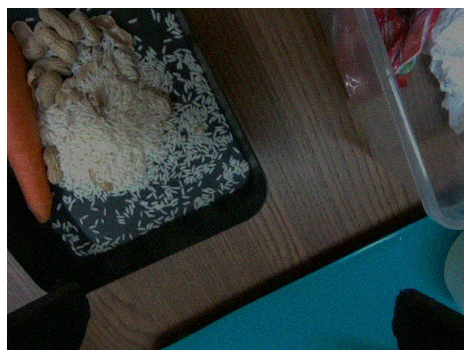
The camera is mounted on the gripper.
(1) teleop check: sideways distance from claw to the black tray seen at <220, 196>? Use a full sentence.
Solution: The left/right gap between the gripper fingers and the black tray seen at <220, 196> measures 0.017 meters to the left.
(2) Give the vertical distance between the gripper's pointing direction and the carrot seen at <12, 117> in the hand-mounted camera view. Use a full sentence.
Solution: The up/down offset of the carrot seen at <12, 117> from the tool axis, in the gripper frame, is 0.020 meters up.
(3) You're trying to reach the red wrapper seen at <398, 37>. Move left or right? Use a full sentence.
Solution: To grasp the red wrapper seen at <398, 37>, the jaws have to slide right.
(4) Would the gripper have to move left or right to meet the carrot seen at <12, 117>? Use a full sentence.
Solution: To line up with the carrot seen at <12, 117>, the gripper must shift left.
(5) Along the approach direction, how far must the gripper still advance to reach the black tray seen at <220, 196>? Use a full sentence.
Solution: Depth-wise, along the approach, the black tray seen at <220, 196> lies in front of the fingers by 0.159 meters.
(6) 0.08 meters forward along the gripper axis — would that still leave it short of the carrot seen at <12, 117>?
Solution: Yes
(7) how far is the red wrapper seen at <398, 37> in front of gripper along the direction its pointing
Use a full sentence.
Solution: The fingertips would draw level with the red wrapper seen at <398, 37> after a forward move of 0.156 meters.
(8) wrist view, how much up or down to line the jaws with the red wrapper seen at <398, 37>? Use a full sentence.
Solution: In the wrist view, the vertical jog that puts the tool tip in line with the red wrapper seen at <398, 37> is 0.068 meters up.
